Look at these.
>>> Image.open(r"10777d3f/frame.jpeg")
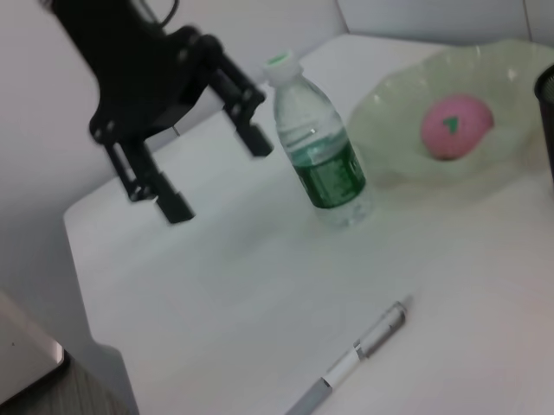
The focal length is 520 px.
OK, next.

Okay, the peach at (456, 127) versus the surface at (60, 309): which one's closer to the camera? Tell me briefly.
Looks like the peach at (456, 127).

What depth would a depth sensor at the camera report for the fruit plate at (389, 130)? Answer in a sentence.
The depth is 58.8cm.

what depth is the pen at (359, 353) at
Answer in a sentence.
The camera is 38.7cm from the pen at (359, 353).

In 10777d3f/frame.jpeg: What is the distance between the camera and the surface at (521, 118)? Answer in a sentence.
It's about 53.2cm away.

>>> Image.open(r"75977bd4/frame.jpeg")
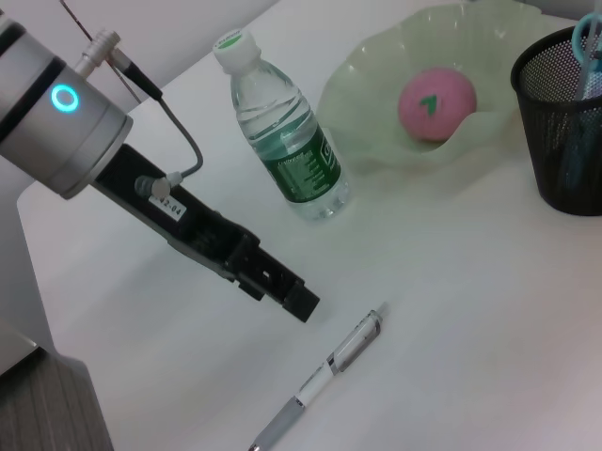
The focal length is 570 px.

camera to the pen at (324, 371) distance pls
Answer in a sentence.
The pen at (324, 371) sits about 40.2cm away.

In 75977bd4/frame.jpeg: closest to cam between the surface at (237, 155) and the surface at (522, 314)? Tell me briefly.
Closer: the surface at (522, 314)

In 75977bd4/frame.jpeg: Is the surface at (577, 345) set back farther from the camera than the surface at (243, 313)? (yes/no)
No

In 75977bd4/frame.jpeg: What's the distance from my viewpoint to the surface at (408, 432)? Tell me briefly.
Estimated at 35.7cm.

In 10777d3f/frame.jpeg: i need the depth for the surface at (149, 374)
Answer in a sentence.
I'd say 47.8cm.

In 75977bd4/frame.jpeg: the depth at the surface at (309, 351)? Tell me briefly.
Roughly 43.0cm from the viewpoint.

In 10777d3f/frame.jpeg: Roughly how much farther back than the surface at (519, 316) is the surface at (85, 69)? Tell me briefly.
Estimated 46.0cm.

